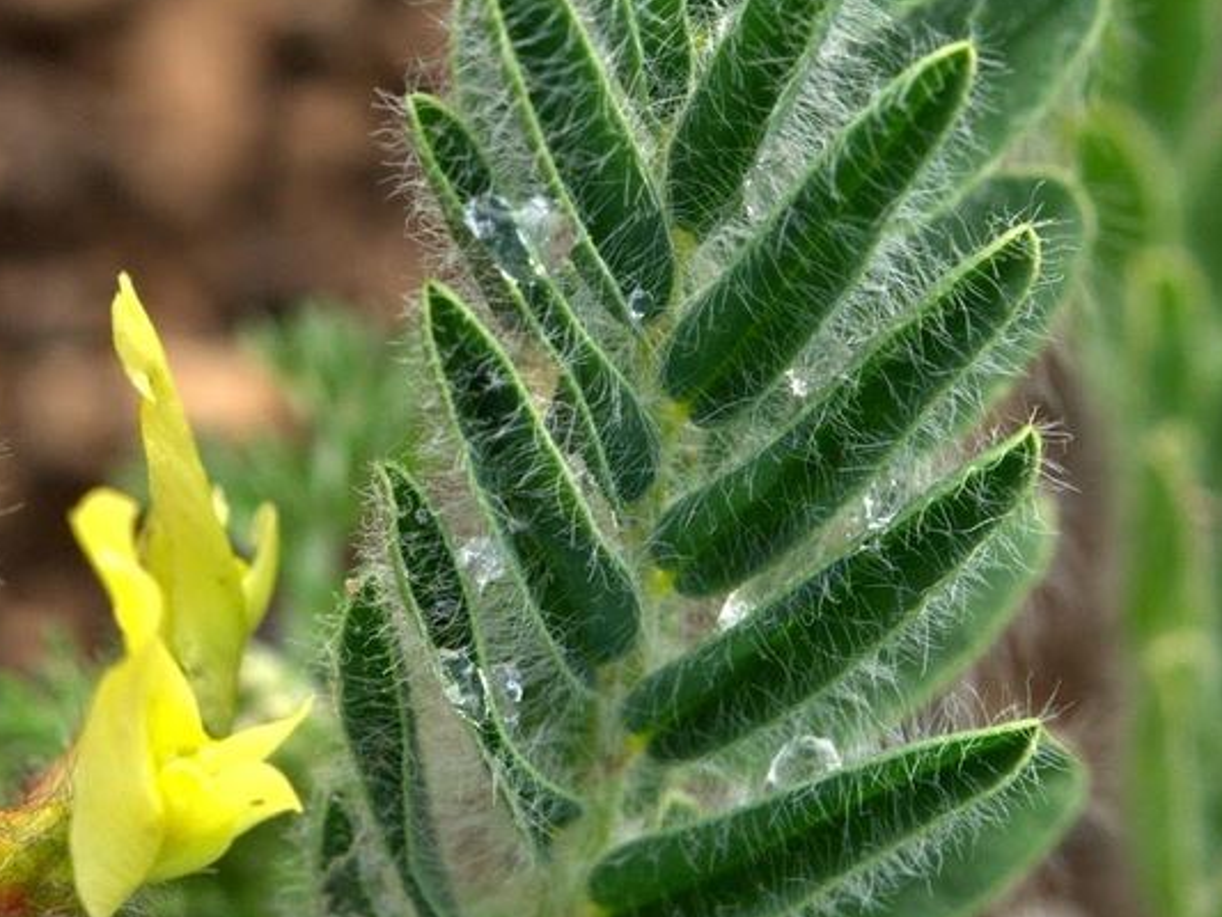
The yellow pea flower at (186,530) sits 0.128 metres from the camera.
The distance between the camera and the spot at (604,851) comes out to 0.134 metres.
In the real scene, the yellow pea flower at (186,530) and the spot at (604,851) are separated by 0.018 metres, point to point.
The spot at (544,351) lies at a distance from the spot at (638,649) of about 0.011 metres.
